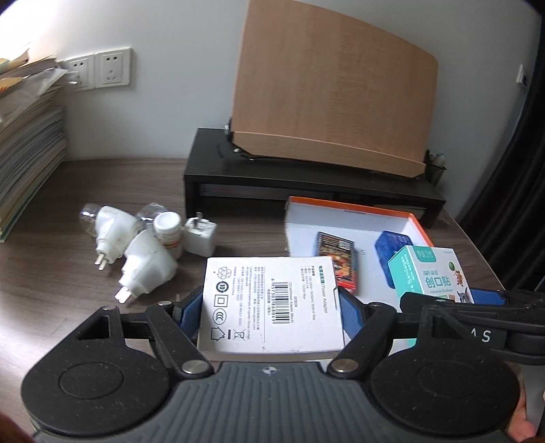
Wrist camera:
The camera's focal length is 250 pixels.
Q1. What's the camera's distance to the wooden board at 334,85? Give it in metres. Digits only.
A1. 0.356

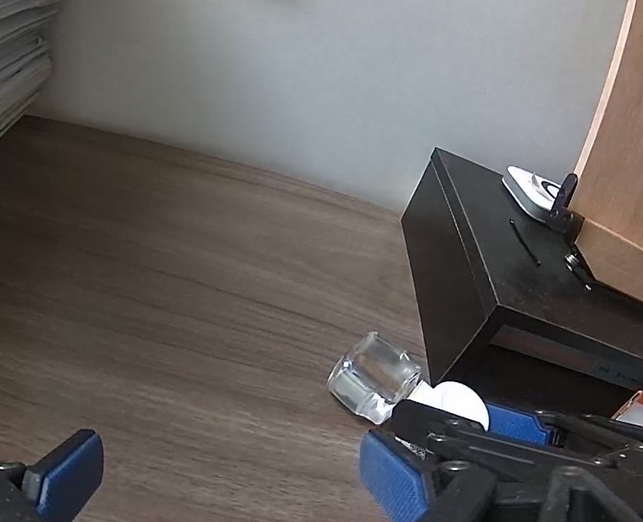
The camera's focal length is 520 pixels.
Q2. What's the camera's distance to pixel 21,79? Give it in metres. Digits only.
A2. 0.334

